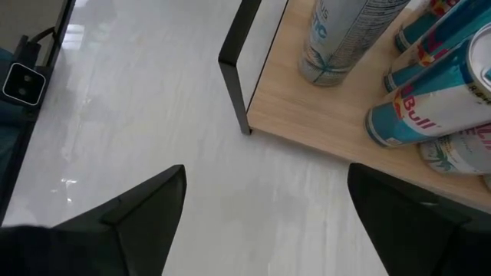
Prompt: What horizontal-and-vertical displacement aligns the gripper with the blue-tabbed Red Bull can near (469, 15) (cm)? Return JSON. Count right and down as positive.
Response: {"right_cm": 13.8, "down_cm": -7.5}

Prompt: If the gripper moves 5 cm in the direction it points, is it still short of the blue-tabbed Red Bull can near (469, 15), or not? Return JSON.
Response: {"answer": true}

